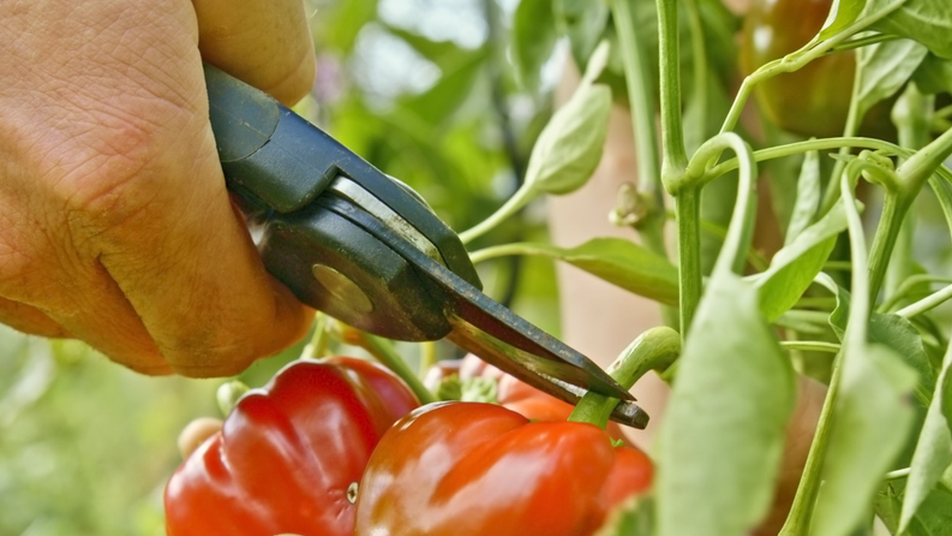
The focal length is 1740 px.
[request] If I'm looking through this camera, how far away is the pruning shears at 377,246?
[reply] Around 384 mm.
